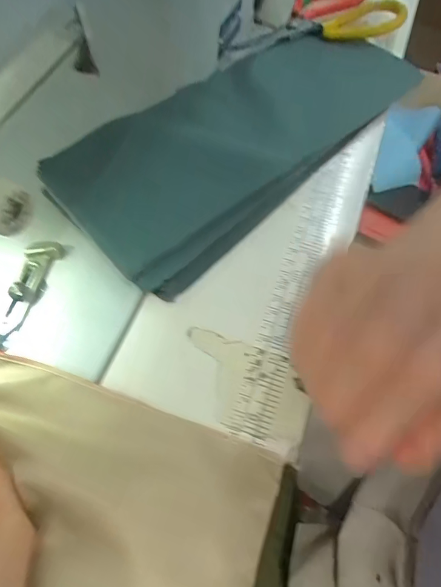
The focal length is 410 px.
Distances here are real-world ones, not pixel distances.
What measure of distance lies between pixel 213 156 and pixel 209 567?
27.1 cm

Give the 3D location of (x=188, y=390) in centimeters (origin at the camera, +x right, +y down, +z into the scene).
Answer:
(-2.0, 5.8, 24.4)

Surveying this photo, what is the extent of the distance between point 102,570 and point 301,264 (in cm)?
21.0

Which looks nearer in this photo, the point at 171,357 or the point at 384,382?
the point at 384,382

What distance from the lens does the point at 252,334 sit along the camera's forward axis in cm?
26.1

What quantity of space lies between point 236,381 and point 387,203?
1.620ft

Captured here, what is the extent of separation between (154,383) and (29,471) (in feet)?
0.26

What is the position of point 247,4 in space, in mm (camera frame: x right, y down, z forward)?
(24, -257, 361)

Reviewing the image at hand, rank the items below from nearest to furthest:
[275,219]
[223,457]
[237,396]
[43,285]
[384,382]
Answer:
[384,382] < [223,457] < [237,396] < [43,285] < [275,219]

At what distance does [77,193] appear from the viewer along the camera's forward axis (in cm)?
29.9

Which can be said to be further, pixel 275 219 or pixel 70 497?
pixel 275 219

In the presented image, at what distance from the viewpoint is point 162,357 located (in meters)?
0.25

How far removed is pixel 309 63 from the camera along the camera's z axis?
1.157ft

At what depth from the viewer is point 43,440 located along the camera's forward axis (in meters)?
0.21

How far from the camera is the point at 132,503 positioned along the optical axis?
19.4cm

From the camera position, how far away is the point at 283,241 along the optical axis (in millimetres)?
295

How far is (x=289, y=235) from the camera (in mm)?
298

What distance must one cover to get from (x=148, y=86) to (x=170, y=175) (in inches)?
4.04

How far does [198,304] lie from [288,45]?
0.26 m

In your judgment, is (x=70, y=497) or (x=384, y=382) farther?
(x=70, y=497)

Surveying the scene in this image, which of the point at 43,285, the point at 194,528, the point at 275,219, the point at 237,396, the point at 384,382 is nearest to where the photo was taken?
the point at 384,382

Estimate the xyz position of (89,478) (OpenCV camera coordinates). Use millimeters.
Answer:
(-65, 91, 200)

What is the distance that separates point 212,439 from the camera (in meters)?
0.23
